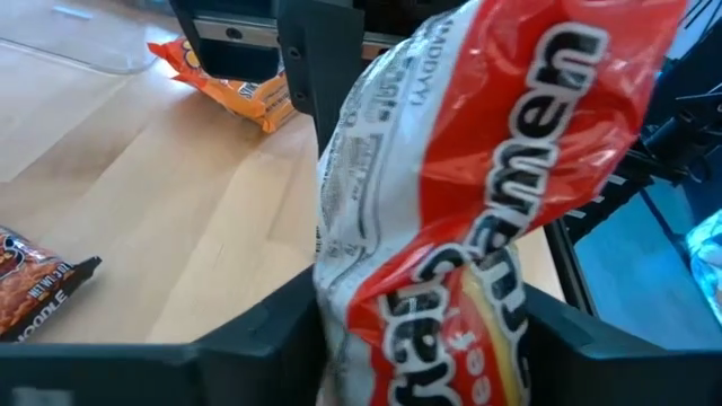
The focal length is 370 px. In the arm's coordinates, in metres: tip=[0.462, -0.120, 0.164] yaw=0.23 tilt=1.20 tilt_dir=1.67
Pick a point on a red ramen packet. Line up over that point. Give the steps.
Red ramen packet: pixel (41, 280)
Spot straight below the gripper: (397, 270)
Error right in the image: about -0.157 m
Error up in the image: about 0.053 m (measured parallel to the ground, though from here the point appears below the landing spot)
Image right, in the arm's axes = (cos(yaw), sin(yaw)) = (cos(0.23), sin(0.23)) = (0.974, 0.228)
Image up, in the arm's axes = (-sin(yaw), cos(yaw)) = (-0.228, 0.974)
Move = error right * image right + error up * image up = -0.157 * (0.974, 0.228) + 0.053 * (-0.228, 0.974) = (-0.165, 0.016) m
New position = tip + move = (0.462, -0.120) + (-0.165, 0.016) = (0.297, -0.104) m
Distance to move = sqrt((-0.165)^2 + 0.016^2) = 0.166 m
Lined up before moving (within 0.02 m)? 0.166 >= 0.02, so no
